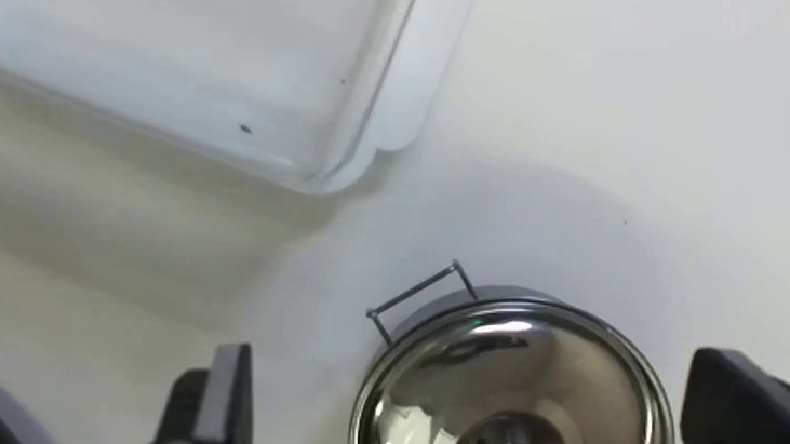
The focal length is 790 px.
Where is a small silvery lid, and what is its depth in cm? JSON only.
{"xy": [510, 430], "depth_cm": 25.2}
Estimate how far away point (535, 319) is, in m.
0.246
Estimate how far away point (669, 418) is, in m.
0.244
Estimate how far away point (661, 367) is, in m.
0.278
